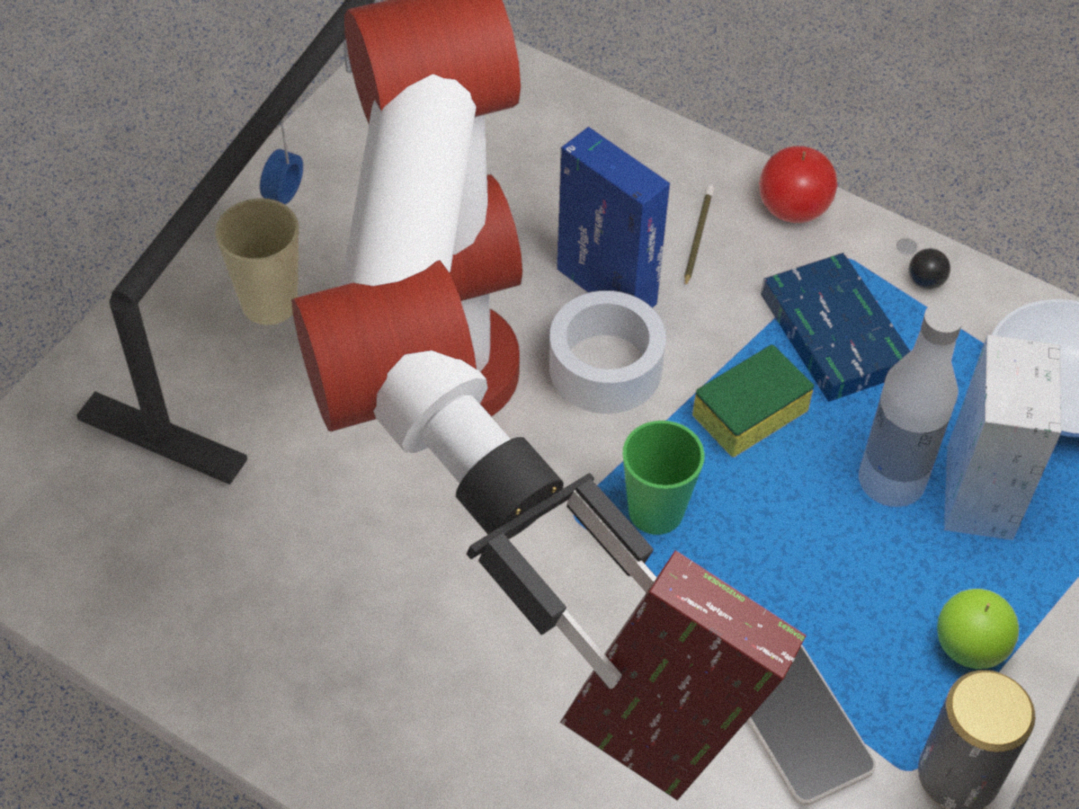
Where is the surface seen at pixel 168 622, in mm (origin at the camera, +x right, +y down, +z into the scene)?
(-311, 183, 1484)

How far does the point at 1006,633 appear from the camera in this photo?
56.25 inches

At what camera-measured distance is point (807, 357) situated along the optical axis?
1638 mm

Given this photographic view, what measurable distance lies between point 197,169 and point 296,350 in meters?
1.13

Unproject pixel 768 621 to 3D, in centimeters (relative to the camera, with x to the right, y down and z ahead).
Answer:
(14.2, 13.5, 110.0)

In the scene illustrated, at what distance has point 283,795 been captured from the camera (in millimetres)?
1396

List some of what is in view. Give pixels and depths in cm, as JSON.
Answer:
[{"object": "ball", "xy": [929, 269], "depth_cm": 167.5}]

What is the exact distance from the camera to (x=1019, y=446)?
4.693 feet

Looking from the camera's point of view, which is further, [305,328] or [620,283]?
[620,283]

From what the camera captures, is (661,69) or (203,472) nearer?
(203,472)

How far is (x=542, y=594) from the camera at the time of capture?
115.9 centimetres

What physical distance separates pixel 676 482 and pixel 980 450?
0.26 metres

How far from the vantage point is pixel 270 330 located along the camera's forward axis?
1666 millimetres

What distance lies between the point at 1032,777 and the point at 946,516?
0.73 m

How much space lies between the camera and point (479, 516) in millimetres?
1198

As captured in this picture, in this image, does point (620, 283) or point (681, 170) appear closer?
point (620, 283)

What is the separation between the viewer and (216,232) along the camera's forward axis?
152.4cm

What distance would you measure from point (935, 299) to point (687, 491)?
1.239ft
